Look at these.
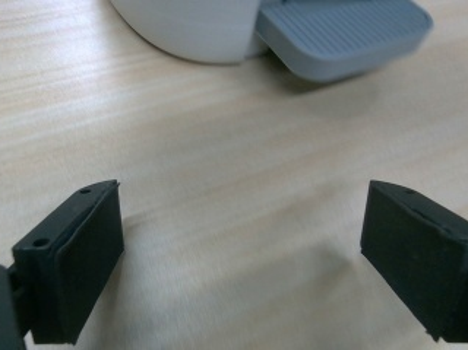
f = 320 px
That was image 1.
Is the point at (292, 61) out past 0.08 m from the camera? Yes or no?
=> yes
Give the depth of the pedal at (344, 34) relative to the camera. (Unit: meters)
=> 0.125 m
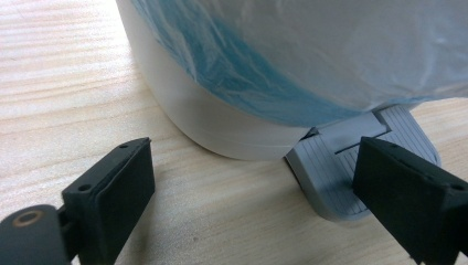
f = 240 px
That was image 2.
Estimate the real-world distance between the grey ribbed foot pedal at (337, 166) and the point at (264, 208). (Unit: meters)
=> 0.035 m
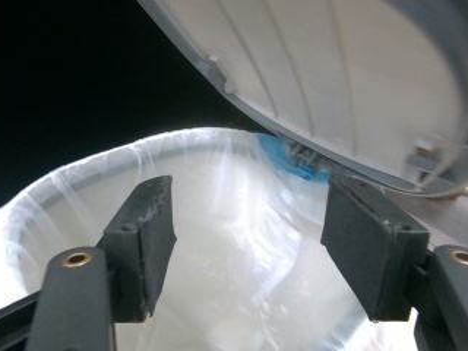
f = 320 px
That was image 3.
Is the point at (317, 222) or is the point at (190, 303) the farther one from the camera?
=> the point at (190, 303)
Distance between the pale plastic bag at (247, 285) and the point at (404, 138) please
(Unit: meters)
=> 0.195 m
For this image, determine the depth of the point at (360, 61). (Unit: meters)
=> 0.128 m
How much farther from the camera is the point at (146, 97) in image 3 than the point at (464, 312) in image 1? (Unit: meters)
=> 0.375 m
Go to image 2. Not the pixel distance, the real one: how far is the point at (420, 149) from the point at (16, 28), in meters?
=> 0.216 m
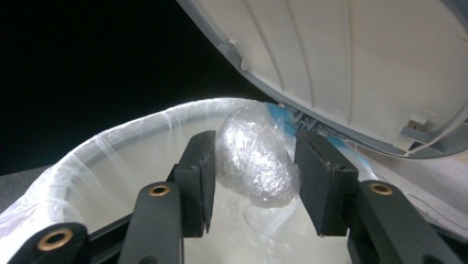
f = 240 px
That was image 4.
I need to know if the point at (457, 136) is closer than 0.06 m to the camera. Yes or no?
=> no
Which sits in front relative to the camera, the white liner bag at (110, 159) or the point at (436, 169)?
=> the white liner bag at (110, 159)
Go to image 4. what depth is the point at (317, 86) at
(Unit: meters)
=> 0.174 m
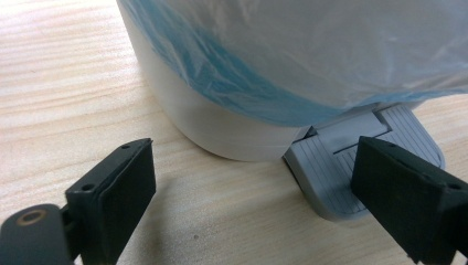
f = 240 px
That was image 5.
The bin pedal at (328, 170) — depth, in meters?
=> 0.093 m
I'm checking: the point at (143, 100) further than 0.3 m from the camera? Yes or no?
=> no
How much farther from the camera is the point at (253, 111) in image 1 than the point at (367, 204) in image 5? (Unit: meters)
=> 0.057 m
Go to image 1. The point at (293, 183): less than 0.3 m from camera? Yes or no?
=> yes
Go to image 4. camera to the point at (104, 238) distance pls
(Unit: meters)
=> 0.061 m
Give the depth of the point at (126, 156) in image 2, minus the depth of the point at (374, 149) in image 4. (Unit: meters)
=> -0.110 m
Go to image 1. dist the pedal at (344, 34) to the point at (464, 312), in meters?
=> 0.101 m
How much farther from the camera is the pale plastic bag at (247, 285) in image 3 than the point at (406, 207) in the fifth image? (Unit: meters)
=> 0.226 m
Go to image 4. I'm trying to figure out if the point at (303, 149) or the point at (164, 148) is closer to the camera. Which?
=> the point at (303, 149)
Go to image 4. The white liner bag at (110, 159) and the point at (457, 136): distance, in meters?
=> 0.214 m
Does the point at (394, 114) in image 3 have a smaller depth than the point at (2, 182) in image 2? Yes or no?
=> no
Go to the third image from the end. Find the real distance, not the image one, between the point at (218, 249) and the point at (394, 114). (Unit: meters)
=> 0.209 m
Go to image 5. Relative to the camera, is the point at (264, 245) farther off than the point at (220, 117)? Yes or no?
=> yes
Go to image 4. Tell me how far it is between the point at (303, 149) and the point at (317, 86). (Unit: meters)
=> 0.097 m
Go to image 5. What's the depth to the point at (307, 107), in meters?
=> 0.061 m
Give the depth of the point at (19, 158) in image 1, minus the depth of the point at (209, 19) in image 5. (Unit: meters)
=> 0.065 m
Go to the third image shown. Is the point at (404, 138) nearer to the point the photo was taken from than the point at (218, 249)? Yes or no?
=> yes
